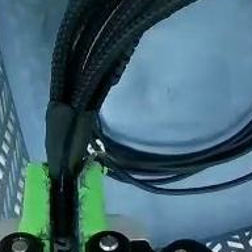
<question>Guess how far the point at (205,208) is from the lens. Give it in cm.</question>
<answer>36.8 cm</answer>
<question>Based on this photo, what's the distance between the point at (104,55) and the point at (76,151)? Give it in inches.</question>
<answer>1.2 in</answer>
